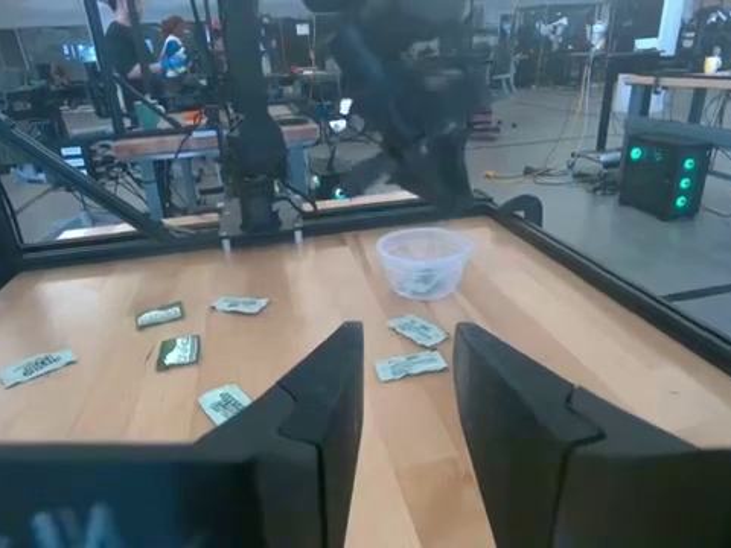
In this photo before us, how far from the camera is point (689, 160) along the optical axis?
3.36 meters

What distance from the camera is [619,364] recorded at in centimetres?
42.4

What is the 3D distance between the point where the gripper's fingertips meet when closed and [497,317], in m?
0.42

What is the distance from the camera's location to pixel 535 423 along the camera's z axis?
0.07 m

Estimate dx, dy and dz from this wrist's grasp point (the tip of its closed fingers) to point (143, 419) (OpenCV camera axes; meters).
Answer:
(-0.187, 0.098, 0.283)

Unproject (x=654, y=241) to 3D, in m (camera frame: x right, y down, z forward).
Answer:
(1.828, -0.208, 3.122)

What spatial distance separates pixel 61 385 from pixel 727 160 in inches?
183.53

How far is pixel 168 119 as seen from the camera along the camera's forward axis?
2068 mm

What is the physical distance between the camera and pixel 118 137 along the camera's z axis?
1.99 meters

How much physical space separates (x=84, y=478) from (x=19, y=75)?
2.62 meters

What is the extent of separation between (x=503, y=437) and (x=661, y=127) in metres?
4.38

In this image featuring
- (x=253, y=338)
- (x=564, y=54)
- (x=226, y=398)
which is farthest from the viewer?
(x=564, y=54)

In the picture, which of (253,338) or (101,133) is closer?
(253,338)

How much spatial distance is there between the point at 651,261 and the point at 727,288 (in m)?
0.44

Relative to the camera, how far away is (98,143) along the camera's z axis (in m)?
2.02

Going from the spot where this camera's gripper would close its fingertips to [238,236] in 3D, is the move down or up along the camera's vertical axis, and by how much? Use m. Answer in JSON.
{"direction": "up", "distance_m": 0.073}

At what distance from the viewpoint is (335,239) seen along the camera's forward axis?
75.3 cm

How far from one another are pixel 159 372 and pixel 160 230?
13.55 inches

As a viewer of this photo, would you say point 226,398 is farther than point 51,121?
No

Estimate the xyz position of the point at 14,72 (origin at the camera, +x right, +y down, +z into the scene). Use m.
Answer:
(-1.485, -0.853, 2.060)

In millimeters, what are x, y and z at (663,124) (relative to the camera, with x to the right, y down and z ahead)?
(2237, -1128, 3692)

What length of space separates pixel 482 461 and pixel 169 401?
378 millimetres

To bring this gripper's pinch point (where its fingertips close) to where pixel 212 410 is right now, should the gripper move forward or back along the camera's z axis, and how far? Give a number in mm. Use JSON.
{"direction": "forward", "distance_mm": 287}

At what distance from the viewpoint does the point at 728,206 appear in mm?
3562

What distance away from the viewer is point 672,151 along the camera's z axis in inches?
133.07

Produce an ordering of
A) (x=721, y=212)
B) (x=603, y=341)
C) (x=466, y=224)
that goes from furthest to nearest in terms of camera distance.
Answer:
(x=721, y=212)
(x=466, y=224)
(x=603, y=341)

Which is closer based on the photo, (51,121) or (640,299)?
(640,299)
